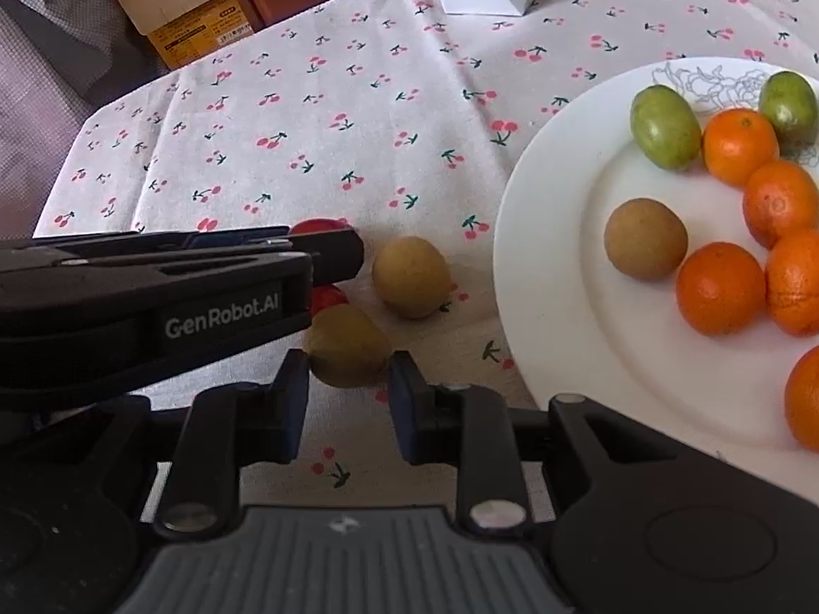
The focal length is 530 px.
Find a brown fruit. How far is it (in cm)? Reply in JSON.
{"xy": [347, 346], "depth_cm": 14.0}
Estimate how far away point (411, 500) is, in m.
0.146
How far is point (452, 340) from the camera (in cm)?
17.6
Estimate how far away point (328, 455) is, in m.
0.164
